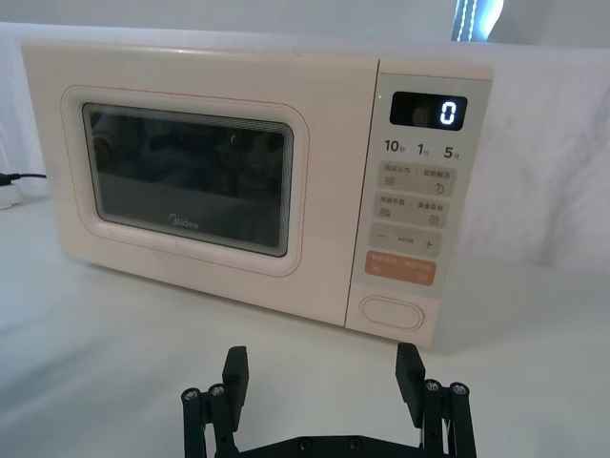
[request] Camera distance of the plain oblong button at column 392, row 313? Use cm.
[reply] Roughly 34 centimeters.
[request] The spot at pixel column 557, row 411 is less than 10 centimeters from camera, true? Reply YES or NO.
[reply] NO.
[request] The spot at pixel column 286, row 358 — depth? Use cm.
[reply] Roughly 33 centimeters.
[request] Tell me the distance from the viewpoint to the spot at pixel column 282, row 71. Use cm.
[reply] Roughly 29 centimeters.
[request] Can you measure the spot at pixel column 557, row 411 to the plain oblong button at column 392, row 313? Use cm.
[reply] Roughly 15 centimeters.
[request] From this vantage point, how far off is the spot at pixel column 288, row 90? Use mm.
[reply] Roughly 299 millimeters.
